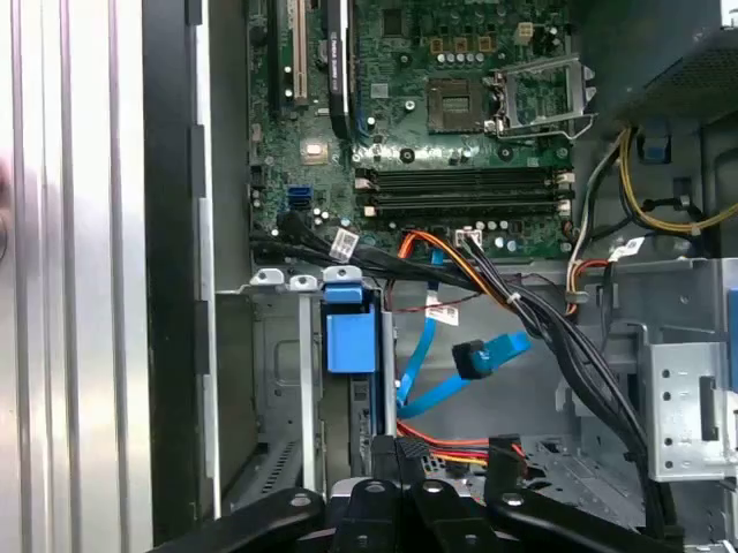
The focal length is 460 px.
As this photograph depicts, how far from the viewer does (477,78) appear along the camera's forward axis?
34.9 cm

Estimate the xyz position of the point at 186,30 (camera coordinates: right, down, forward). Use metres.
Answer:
(-0.076, -0.107, 0.192)

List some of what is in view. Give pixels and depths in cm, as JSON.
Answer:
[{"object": "disk", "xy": [349, 339], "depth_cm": 20.5}]

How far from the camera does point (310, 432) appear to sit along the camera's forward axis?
0.684 ft

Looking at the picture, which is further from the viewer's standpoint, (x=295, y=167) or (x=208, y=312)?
(x=295, y=167)

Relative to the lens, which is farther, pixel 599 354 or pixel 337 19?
pixel 337 19

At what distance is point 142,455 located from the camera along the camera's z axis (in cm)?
18.7

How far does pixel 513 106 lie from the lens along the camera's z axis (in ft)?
1.138

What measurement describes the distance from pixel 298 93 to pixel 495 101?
0.151 meters

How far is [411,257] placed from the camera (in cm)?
31.9

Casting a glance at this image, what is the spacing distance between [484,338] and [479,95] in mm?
188

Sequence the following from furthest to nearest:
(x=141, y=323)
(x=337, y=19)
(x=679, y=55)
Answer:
1. (x=337, y=19)
2. (x=679, y=55)
3. (x=141, y=323)

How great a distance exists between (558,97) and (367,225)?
0.176 meters

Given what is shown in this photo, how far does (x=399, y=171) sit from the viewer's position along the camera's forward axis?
343mm

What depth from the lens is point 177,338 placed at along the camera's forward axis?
7.50 inches

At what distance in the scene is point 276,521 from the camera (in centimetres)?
10.1

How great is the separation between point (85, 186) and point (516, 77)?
0.305 m

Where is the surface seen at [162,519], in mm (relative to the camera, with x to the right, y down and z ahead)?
(-85, 99, 188)
